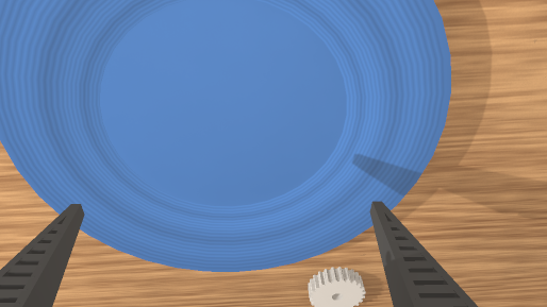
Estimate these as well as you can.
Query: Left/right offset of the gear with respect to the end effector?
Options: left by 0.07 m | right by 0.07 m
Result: right by 0.07 m
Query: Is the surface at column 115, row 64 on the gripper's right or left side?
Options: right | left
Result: left
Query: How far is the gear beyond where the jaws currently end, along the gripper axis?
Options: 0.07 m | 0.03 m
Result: 0.07 m
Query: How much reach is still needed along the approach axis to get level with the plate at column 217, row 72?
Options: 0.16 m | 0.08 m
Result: 0.08 m
